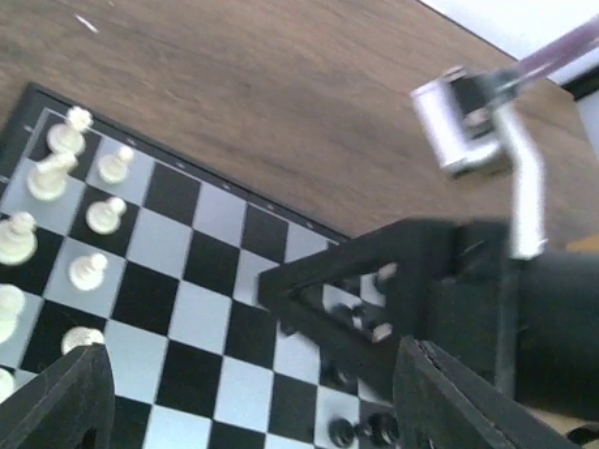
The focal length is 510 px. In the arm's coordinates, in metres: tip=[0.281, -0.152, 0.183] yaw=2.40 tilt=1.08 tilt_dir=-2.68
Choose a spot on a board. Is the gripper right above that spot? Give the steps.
Board: at (227, 401)
Going straight down, the gripper lands at: (34, 436)
Error right in the image ≈ 0.087 m
Error up in the image ≈ 0.019 m
Image right, in the arm's axes = (cos(yaw), sin(yaw)) = (cos(2.40), sin(2.40)) = (-0.737, 0.675)
Image up, in the arm's axes = (-sin(yaw), cos(yaw)) = (-0.675, -0.737)
Move = error right · image right + error up · image up = 0.087 · (-0.737, 0.675) + 0.019 · (-0.675, -0.737) = (-0.077, 0.045) m
Goal = tip + move = (0.281, -0.152) + (-0.077, 0.045) = (0.204, -0.107) m
Length of the move = √((-0.077)² + 0.045²) = 0.089 m
Lined up (within 0.02 m)? 0.089 ≥ 0.02, so no
